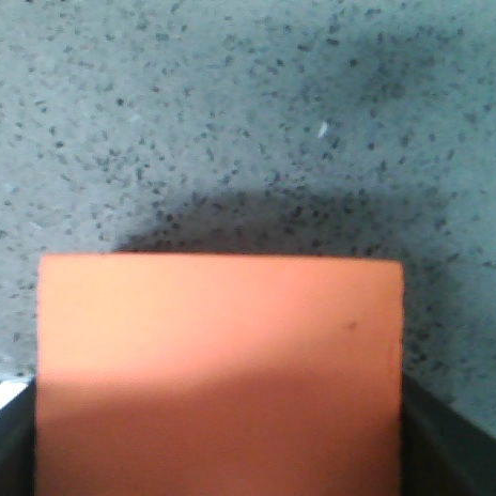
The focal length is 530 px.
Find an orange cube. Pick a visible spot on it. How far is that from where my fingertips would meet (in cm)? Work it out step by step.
Where the fingertips would meet: at (227, 388), depth ≈ 11.7 cm
Orange cube: at (218, 354), depth ≈ 8.6 cm
Ahead = object depth - fingertip depth = 8.6 - 11.7 = -3.1 cm
Right of the fingertips ≈ -0.2 cm
Down from the fingertips ≈ -1.4 cm
Straight-line distance = √(ahead² + right² + down²) = √((-3.1)² + (-0.2)² + (-1.4)²) = 3.4 cm
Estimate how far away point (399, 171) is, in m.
0.149
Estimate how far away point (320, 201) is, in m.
0.149
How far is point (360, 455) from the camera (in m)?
0.073
